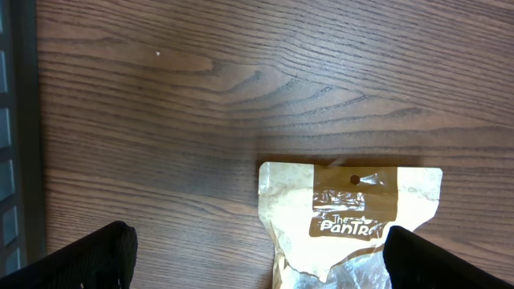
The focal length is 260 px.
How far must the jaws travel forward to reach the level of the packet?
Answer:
The packet is 9.2 cm ahead.
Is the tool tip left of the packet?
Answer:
Yes
